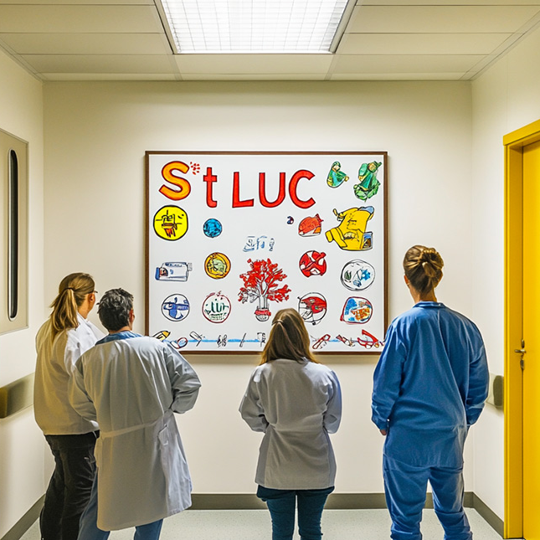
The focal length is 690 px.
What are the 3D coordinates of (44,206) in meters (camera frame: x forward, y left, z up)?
(4.20, 1.36, 0.38)

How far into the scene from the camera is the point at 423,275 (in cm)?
280

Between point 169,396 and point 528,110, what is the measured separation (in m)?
2.20

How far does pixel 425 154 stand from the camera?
4259 mm

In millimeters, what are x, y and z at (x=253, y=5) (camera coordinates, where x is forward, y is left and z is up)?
(3154, 75, 1176)

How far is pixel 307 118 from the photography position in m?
4.24

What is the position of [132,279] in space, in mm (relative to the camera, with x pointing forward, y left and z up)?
(4194, 830, -56)

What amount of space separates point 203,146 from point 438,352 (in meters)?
2.13

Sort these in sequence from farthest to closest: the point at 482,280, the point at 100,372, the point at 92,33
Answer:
the point at 482,280 > the point at 92,33 > the point at 100,372

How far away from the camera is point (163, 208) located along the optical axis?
4.18 metres

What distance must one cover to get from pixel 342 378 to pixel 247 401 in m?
1.52

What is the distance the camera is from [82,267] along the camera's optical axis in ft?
13.8

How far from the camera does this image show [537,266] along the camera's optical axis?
3535mm

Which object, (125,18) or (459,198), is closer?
(125,18)

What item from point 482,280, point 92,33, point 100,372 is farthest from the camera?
point 482,280

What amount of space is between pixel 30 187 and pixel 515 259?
271cm

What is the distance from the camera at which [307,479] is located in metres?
2.68

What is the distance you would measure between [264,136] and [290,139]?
157mm

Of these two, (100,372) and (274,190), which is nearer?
(100,372)

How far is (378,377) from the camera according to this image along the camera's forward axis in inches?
109

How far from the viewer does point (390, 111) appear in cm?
426

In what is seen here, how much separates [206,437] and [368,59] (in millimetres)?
2375

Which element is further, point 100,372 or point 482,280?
point 482,280
